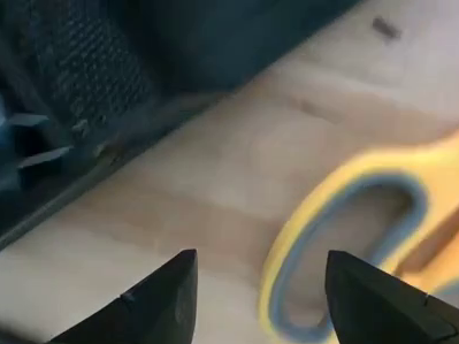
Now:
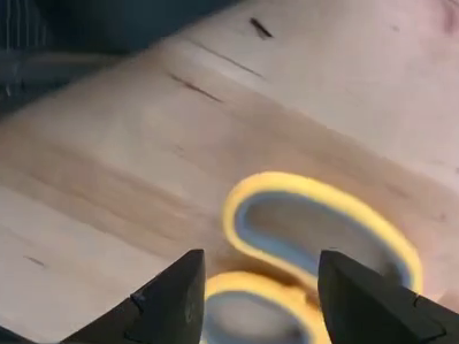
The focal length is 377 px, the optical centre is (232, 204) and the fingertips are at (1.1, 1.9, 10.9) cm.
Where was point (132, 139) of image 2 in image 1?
[242, 174]
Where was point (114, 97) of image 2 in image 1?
[222, 135]
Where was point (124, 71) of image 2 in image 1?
[232, 107]
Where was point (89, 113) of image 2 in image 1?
[196, 155]
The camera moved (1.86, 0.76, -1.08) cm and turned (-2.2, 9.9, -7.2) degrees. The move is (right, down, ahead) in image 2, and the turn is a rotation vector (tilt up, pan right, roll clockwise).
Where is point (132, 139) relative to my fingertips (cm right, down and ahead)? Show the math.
Match in image 1: (242, 174)
Lens distortion: small
Corrected for the turn = (242, 174) rotated by (2.2, -9.9, 7.2) degrees = (181, 156)
Parallax in x = 181 - 132 = 49 px
Pixels from centre = 181 - 232 = -51 px
Depth = (focal length * move right - pixels from centre * move ahead) / parallax = (377 * 1.86 - (-51) * (-1.08)) / 49 = (701.22 - 55.08) / 49 = 646.14 / 49 = 13.2 cm
Right of the camera = (x - centre x) * depth / focal length = (132 - 232) * 13.2 / 377 = -3.5 cm
Down from the camera = (y - centre y) * depth / focal length = (139 - 204) * 13.2 / 377 = -2.3 cm
Offset = (right, down, depth) - fingertips = (-3.5, -2.3, 13.2) - (1.1, 1.9, 10.9) = (-4.6, -4.2, 2.3) cm
Between the fingers? no
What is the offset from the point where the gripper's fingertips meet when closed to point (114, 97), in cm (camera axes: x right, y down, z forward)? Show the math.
Match in image 1: (222, 135)
Lens distortion: small
Corrected for the turn = (222, 135) rotated by (2.2, -9.9, 7.2) degrees = (166, 114)
Parallax in x = 166 - 114 = 52 px
Pixels from centre = 166 - 232 = -66 px
Depth = (focal length * move right - pixels from centre * move ahead) / parallax = (377 * 1.86 - (-66) * (-1.08)) / 52 = (701.22 - 71.28) / 52 = 629.94 / 52 = 12.1 cm
Right of the camera = (x - centre x) * depth / focal length = (114 - 232) * 12.1 / 377 = -3.8 cm
Down from the camera = (y - centre y) * depth / focal length = (97 - 204) * 12.1 / 377 = -3.4 cm
Offset = (right, down, depth) - fingertips = (-3.8, -3.4, 12.1) - (1.1, 1.9, 10.9) = (-4.9, -5.3, 1.2) cm
Between the fingers? no
